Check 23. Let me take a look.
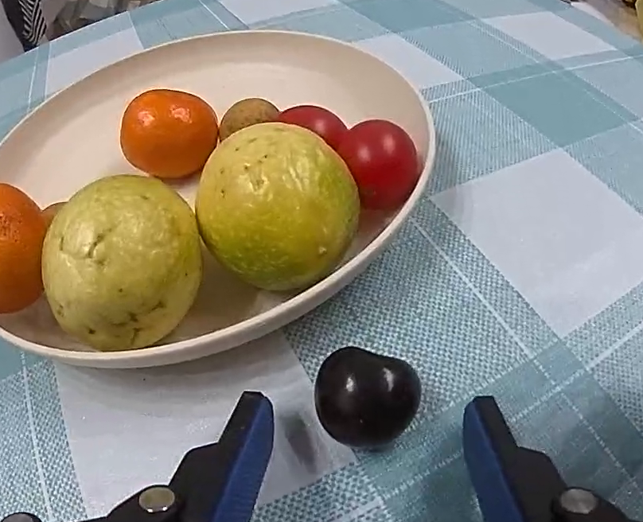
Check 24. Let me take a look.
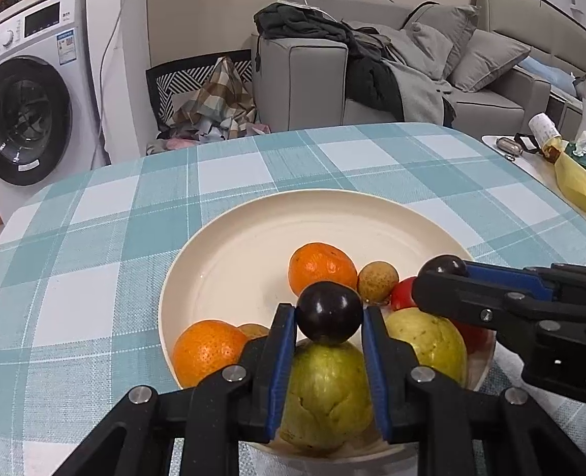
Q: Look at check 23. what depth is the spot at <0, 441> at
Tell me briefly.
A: Somewhere near 15.5 centimetres.
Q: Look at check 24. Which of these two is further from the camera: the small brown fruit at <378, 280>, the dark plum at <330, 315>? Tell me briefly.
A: Looks like the small brown fruit.
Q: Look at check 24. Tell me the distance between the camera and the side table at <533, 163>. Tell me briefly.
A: Roughly 70.2 centimetres.
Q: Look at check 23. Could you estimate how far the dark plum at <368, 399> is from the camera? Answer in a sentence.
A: I'd estimate 13.4 centimetres.
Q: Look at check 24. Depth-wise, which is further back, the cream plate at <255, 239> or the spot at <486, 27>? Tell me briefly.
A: The spot at <486, 27>, I'd say.
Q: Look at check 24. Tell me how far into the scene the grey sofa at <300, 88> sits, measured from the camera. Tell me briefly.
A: Around 102.6 centimetres.
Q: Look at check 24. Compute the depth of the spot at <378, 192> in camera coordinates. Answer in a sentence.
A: It's about 35.9 centimetres away.
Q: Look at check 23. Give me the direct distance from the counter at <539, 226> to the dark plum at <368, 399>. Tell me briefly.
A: Straight line: 12.9 centimetres.
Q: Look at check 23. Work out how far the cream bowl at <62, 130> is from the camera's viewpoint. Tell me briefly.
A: Approximately 26.6 centimetres.
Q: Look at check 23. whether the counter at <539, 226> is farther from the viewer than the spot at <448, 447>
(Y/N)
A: Y
